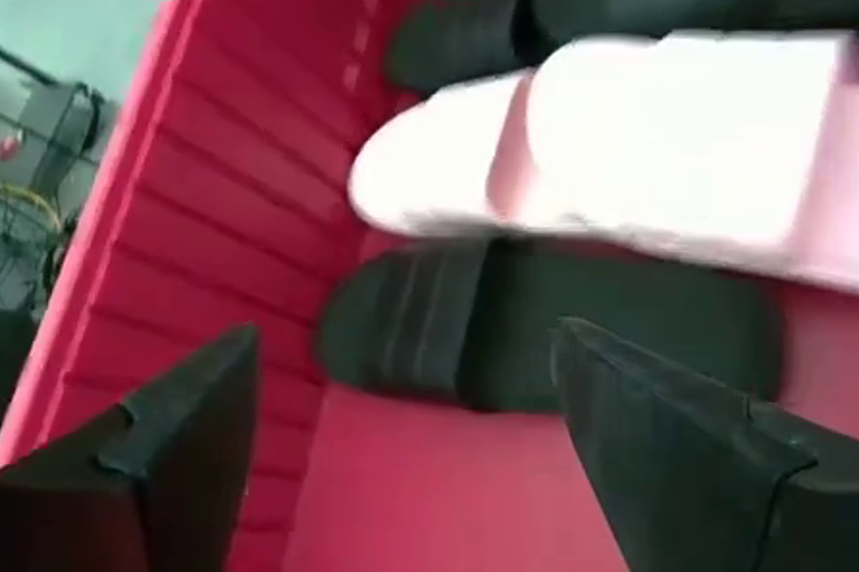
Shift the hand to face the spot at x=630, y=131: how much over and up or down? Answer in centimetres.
10.9 to the right and 0.5 up

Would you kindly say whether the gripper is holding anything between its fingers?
No, the gripper's fingers are open and do not appear to be holding anything.

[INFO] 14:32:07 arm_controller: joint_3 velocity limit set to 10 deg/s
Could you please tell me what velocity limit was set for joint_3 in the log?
The velocity limit for joint_3 was set to 10 deg/s.

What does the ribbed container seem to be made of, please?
It seems to be made of plastic.

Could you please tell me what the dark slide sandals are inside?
A pinkish-red bin

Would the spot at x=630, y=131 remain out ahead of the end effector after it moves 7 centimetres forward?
yes

